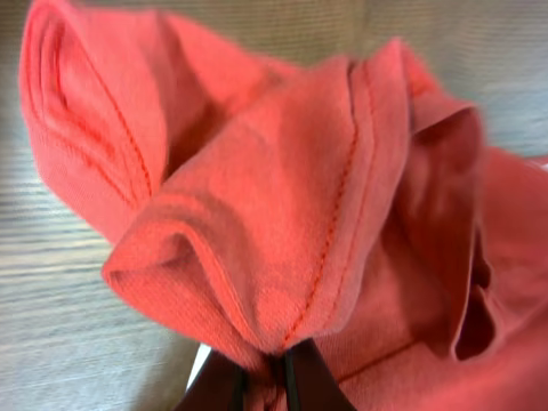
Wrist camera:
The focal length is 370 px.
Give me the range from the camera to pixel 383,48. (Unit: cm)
13.9 centimetres
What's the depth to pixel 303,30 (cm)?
13.5 centimetres
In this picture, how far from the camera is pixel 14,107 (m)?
0.127 metres
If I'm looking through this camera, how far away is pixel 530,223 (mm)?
148 millimetres
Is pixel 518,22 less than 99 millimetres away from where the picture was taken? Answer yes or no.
no
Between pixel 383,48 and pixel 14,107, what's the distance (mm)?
134 millimetres
